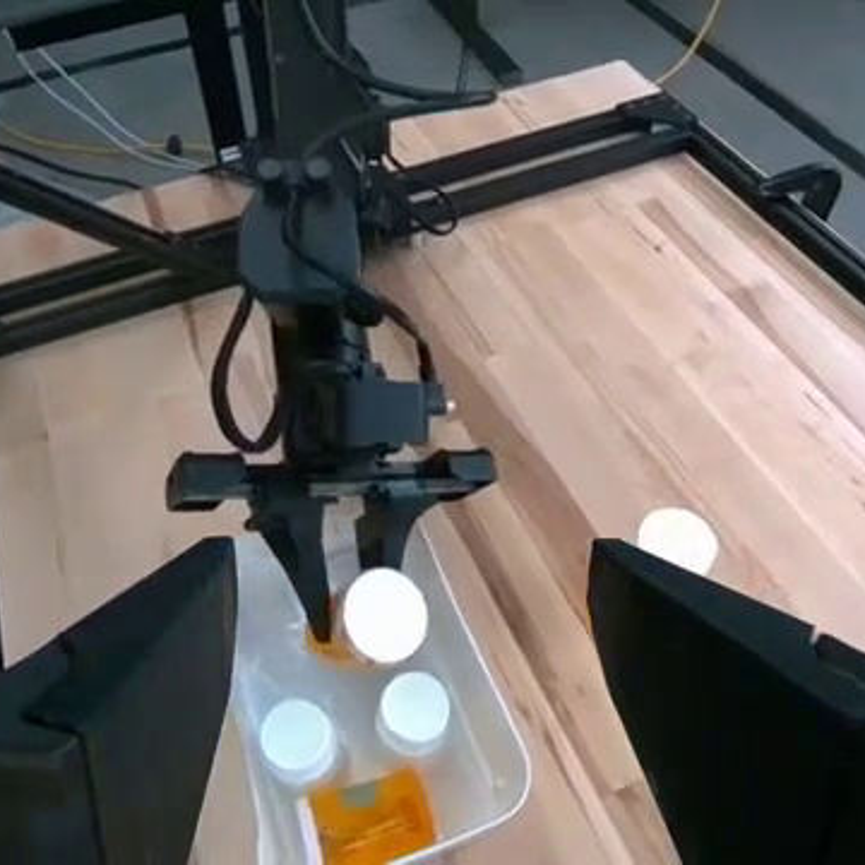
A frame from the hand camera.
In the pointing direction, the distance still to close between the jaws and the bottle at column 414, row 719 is 23.0 centimeters.
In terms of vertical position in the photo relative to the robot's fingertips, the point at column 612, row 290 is further up.
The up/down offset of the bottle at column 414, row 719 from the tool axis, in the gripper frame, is 22.4 centimeters down.
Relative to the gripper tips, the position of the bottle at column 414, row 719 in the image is lower.
